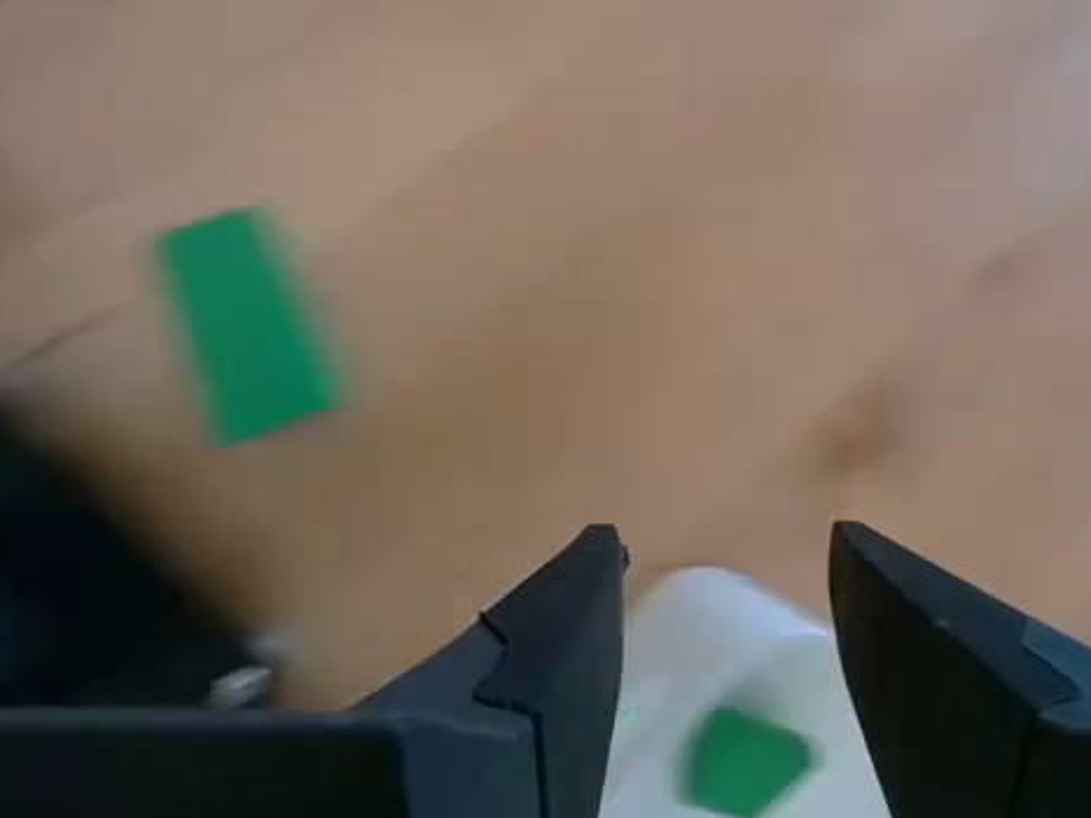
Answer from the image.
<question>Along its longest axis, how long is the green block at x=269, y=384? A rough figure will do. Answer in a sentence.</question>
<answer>It's about 6 centimetres long.</answer>
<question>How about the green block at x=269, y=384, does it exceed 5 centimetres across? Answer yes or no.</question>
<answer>no</answer>
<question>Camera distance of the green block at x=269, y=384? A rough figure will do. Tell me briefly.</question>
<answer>Maybe 22 centimetres.</answer>
